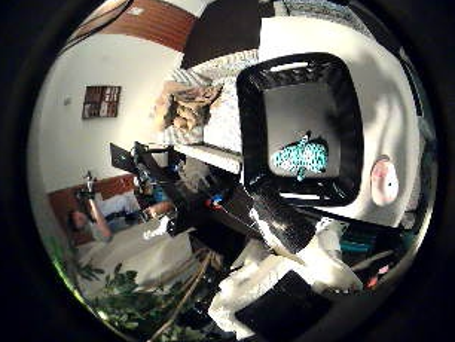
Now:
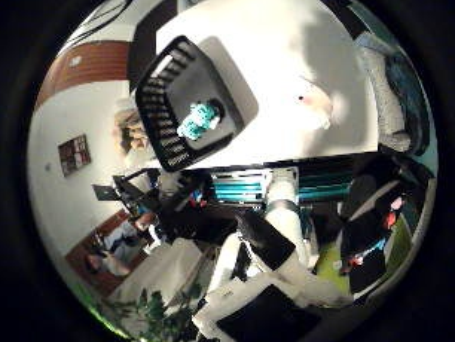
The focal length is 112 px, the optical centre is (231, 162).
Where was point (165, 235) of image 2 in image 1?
[174, 230]
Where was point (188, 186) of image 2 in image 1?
[214, 186]
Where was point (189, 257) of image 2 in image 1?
[175, 248]
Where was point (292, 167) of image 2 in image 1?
[345, 222]
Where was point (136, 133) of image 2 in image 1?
[184, 111]
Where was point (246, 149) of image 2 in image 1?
hidden
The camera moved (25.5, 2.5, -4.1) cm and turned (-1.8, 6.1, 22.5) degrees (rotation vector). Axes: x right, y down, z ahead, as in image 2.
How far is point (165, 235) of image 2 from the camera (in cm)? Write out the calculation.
Match in image 1: (174, 230)
Lens distortion: too large to triangulate
Depth by eye ≈ 73.4 cm
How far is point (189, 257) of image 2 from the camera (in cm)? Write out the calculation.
Match in image 1: (175, 248)
Lens distortion: too large to triangulate
Depth by eye ≈ 159.0 cm
